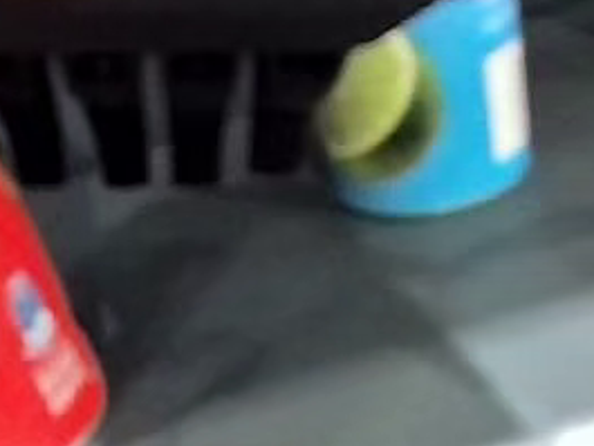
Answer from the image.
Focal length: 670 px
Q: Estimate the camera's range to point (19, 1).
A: 5.8 centimeters
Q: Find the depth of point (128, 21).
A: 6.3 centimeters
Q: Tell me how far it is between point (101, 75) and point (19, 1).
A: 2.6 centimeters
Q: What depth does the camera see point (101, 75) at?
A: 8.4 centimeters
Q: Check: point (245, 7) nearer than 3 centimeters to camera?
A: No
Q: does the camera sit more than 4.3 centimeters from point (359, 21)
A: Yes
